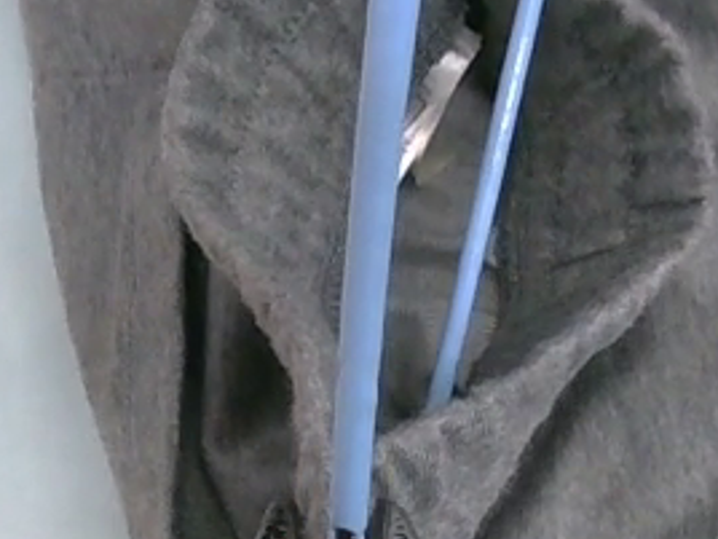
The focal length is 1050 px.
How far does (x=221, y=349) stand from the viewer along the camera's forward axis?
0.184 metres

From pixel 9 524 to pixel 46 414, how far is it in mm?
29

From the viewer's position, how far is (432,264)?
0.206 m

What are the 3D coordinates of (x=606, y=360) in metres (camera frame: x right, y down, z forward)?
(0.050, 0.018, 0.209)

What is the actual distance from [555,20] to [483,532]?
95 millimetres

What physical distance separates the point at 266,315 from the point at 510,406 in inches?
1.94

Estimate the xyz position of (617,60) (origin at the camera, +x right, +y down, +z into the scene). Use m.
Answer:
(0.046, -0.037, 0.192)

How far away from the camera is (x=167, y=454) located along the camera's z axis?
18.2 centimetres

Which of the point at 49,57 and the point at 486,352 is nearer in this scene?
the point at 486,352

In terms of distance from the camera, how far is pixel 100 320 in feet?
0.660

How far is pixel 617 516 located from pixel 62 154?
0.438 ft

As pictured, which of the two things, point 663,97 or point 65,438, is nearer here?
point 663,97

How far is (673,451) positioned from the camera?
205 millimetres

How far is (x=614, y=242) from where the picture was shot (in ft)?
0.643

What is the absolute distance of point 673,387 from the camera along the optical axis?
205mm

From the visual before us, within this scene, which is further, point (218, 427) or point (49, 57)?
point (49, 57)

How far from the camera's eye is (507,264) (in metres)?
0.205
